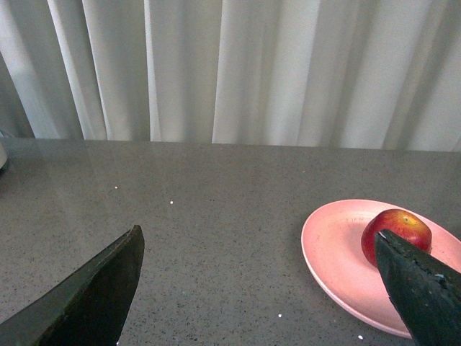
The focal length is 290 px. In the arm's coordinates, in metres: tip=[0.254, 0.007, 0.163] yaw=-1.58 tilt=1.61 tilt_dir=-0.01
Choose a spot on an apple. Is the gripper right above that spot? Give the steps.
Apple: at (399, 221)
Spot straight below the gripper: below the image
Offset right in the image ≈ 0.207 m
Offset up in the image ≈ 0.209 m
Image right, in the arm's axes = (cos(yaw), sin(yaw)) = (cos(-1.58), sin(-1.58)) = (-0.009, -1.000)
Image up, in the arm's axes = (-sin(yaw), cos(yaw)) = (1.000, -0.009)
Move = offset right * image right + offset up * image up = 0.207 * (-0.009, -1.000) + 0.209 * (1.000, -0.009) = (0.207, -0.209) m
Goal = tip + move = (0.254, 0.007) + (0.207, -0.209) = (0.461, -0.202) m
Distance to move = sqrt(0.207^2 + (-0.209)^2) = 0.294 m
Lined up (within 0.02 m)? 0.294 >= 0.02, so no
